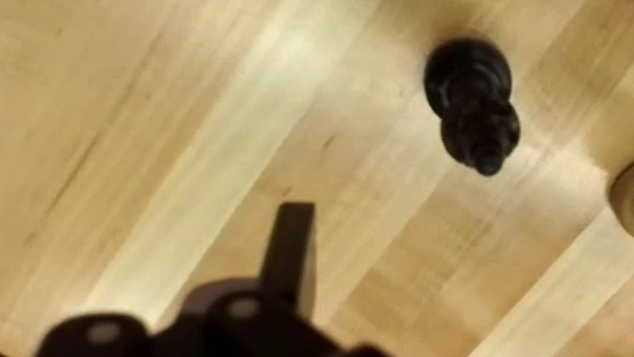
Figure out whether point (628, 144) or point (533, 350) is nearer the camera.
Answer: point (628, 144)
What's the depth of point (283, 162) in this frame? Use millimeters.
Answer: 262 millimetres
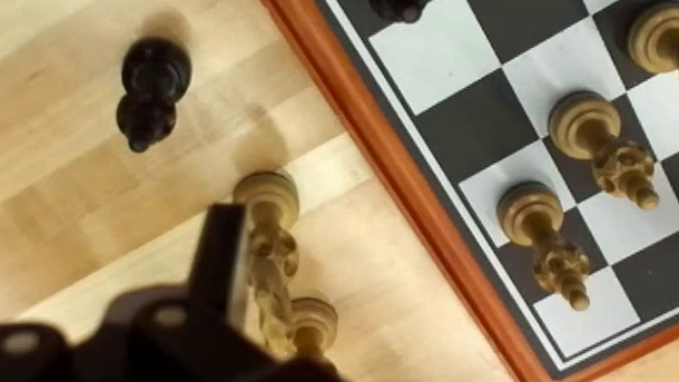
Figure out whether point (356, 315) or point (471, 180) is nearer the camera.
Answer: point (471, 180)
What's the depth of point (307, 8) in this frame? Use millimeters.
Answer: 307 millimetres
